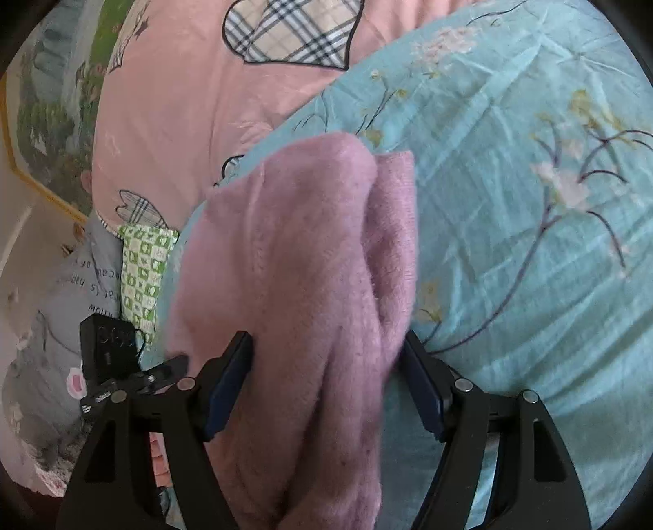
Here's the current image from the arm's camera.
Is the separation between the spot at column 279, row 192 and the camera under 320 millimeters? Format: JSON
=> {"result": true}
Is the separation between the spot at column 448, row 238 and the camera under 200 millimeters? Format: JSON
=> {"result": true}
Is the separation between the spot at column 331, row 191 and the camera under 200 millimeters? Format: JSON
=> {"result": true}
Is the separation between the spot at column 259, row 332 and the camera under 210 millimeters? Format: JSON
=> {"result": true}
